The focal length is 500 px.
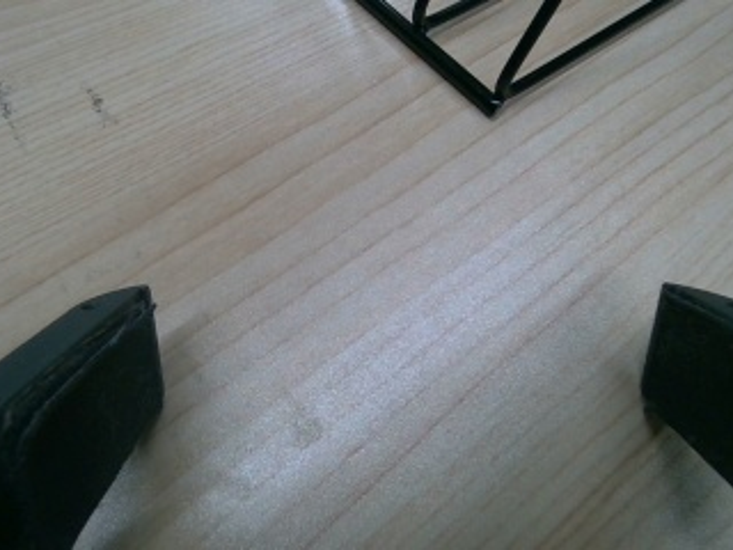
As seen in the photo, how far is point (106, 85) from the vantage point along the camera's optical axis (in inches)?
5.19

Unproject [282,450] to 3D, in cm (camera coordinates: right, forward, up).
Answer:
(-1.6, 9.4, -3.3)

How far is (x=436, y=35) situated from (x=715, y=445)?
0.121 meters

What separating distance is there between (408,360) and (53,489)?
0.210 ft

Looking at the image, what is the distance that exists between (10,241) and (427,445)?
104mm

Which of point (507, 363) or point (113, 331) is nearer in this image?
point (113, 331)

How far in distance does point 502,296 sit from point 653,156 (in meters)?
0.057

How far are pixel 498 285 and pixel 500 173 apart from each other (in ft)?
0.099

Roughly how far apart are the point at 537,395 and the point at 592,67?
0.094 m

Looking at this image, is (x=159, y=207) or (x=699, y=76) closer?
(x=159, y=207)

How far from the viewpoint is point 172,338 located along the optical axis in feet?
0.338

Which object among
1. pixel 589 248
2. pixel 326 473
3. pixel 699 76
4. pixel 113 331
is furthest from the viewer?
pixel 699 76

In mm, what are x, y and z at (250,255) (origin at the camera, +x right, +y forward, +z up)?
(-26, 111, 4)

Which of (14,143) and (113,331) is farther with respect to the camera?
(14,143)

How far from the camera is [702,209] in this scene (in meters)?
0.119

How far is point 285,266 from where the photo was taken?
0.362ft

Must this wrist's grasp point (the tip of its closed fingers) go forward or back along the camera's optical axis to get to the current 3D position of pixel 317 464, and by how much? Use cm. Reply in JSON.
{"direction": "back", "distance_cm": 2.1}

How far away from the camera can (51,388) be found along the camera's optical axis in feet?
0.199

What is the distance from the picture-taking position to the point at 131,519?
0.088 meters

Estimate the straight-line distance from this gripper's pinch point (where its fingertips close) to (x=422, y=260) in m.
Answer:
0.013

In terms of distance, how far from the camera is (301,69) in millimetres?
136

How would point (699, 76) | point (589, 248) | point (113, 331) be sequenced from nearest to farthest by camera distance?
point (113, 331) < point (589, 248) < point (699, 76)

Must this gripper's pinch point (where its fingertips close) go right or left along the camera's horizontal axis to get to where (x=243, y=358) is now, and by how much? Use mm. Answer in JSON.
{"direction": "left", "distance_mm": 31}

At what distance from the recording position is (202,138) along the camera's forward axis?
125 millimetres

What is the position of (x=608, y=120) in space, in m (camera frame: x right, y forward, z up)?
(0.062, 0.130, 0.040)

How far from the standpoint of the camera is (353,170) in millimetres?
122

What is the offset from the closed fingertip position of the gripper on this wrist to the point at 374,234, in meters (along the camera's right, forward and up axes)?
(-0.004, 0.001, 0.017)
